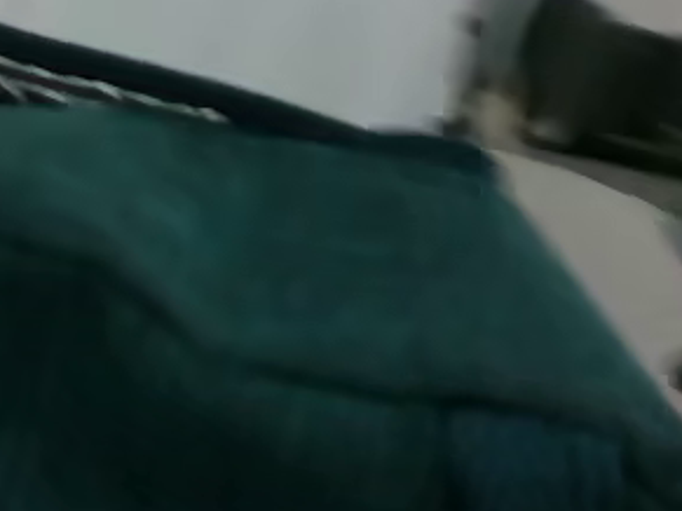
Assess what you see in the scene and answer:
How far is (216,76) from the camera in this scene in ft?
2.874

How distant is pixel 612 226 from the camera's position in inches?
70.74

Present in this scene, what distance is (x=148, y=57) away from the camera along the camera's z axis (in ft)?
2.579

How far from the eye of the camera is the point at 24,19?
25.92 inches

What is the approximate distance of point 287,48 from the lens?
96.7 cm

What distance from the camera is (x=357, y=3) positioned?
1.060 meters

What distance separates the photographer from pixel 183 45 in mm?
822
